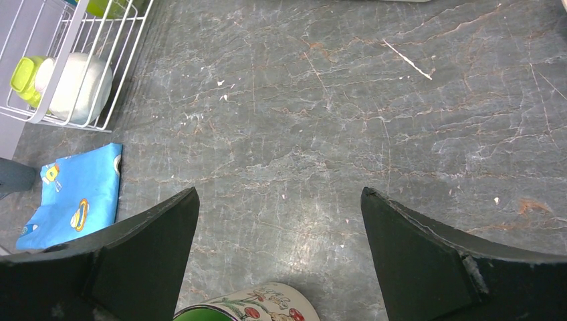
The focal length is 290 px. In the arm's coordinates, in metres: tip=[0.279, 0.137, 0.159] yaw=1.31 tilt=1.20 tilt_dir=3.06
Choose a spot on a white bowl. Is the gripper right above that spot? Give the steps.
White bowl: at (71, 93)
Going straight down, the gripper lands at: (346, 216)
Offset right in the image ≈ -0.367 m
Offset up in the image ≈ 0.182 m
Image right, in the arm's axes = (cos(yaw), sin(yaw)) = (cos(1.31), sin(1.31)) = (0.258, 0.966)
Image up, in the arm's axes = (-sin(yaw), cos(yaw)) = (-0.966, 0.258)
Move = offset right * image right + offset up * image up = -0.367 * (0.258, 0.966) + 0.182 * (-0.966, 0.258) = (-0.270, -0.308) m
Goal = tip + move = (0.279, 0.137) + (-0.270, -0.308) = (0.009, -0.171) m
Distance to move = sqrt((-0.270)^2 + (-0.308)^2) = 0.410 m
Lined up (within 0.02 m)? 0.410 >= 0.02, so no
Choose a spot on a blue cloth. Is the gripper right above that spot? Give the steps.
Blue cloth: at (75, 212)
Going straight down, the gripper lands at: (346, 216)
Offset right in the image ≈ -0.404 m
Offset up in the image ≈ 0.020 m
Image right, in the arm's axes = (cos(yaw), sin(yaw)) = (cos(1.31), sin(1.31)) = (0.258, 0.966)
Image up, in the arm's axes = (-sin(yaw), cos(yaw)) = (-0.966, 0.258)
Move = offset right * image right + offset up * image up = -0.404 * (0.258, 0.966) + 0.020 * (-0.966, 0.258) = (-0.124, -0.385) m
Goal = tip + move = (0.279, 0.137) + (-0.124, -0.385) = (0.155, -0.248) m
Distance to move = sqrt((-0.124)^2 + (-0.385)^2) = 0.404 m
Lined up (within 0.02 m)? 0.404 >= 0.02, so no
